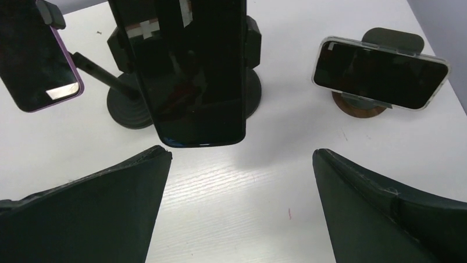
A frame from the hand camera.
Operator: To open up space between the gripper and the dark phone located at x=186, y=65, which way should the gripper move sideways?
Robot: right
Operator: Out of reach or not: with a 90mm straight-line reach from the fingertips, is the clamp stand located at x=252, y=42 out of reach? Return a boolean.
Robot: false
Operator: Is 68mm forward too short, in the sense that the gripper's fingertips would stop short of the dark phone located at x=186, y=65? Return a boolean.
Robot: false
